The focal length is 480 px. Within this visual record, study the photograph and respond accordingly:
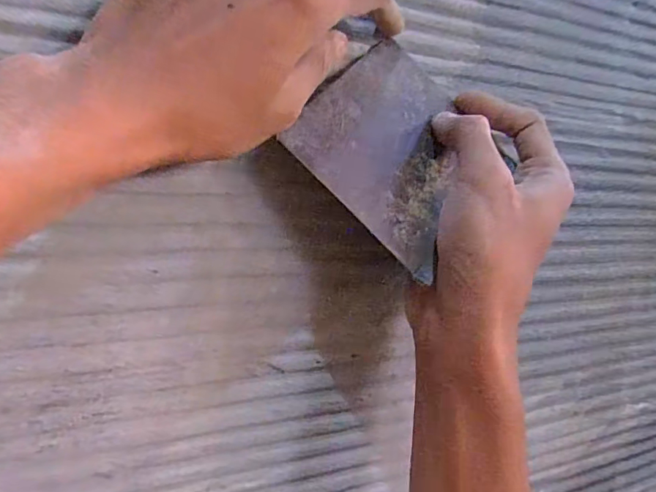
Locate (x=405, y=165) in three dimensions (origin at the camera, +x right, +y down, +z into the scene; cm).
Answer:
(4.0, -4.1, 24.8)

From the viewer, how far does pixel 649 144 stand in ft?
1.24

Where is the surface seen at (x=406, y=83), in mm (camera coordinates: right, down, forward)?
(43, -90, 265)

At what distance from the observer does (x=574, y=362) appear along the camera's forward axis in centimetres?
36.9

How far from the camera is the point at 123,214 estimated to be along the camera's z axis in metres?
0.22

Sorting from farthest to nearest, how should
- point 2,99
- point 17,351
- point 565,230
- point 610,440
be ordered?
1. point 610,440
2. point 565,230
3. point 17,351
4. point 2,99

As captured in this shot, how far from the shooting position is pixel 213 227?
24.2 centimetres

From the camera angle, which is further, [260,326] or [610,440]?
[610,440]

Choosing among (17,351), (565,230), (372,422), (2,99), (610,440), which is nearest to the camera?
(2,99)

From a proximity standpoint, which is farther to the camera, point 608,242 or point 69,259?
point 608,242

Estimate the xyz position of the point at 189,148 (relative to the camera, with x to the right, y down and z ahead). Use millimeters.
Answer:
(-54, -38, 188)

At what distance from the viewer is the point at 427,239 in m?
0.24

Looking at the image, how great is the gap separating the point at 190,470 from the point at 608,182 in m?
0.35

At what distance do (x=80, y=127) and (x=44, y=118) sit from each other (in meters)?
0.01

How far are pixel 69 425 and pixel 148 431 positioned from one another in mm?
35

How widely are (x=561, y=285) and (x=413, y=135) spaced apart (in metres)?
0.18

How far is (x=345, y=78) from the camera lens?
250mm

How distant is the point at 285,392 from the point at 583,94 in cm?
28.4

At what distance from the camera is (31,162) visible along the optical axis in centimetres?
14.4

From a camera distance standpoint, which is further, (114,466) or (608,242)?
(608,242)

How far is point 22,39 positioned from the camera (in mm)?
198

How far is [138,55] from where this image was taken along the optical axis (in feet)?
0.59

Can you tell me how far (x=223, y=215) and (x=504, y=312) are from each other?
0.14 metres
